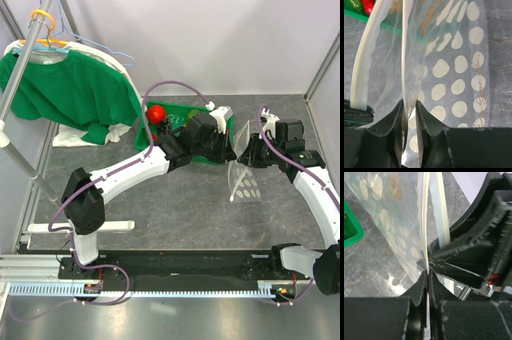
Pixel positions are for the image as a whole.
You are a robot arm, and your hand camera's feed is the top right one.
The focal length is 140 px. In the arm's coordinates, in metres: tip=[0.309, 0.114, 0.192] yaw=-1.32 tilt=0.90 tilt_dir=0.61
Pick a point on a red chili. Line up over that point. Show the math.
Red chili: pixel (369, 5)
Where the gripper would land: (443, 90)
Error right in the image ≈ -0.165 m
Error up in the image ≈ 0.203 m
Image right, in the arm's axes = (cos(yaw), sin(yaw)) = (cos(-1.32), sin(-1.32)) = (0.248, -0.969)
Image up, in the arm's axes = (-sin(yaw), cos(yaw)) = (0.969, 0.248)
Move = error right · image right + error up · image up = -0.165 · (0.248, -0.969) + 0.203 · (0.969, 0.248) = (0.156, 0.210) m
New position = tip + move = (0.309, 0.114) + (0.156, 0.210) = (0.465, 0.324) m
Length of the move = √(0.156² + 0.210²) = 0.262 m
Lined up before the move (within 0.02 m)? 0.262 ≥ 0.02, so no
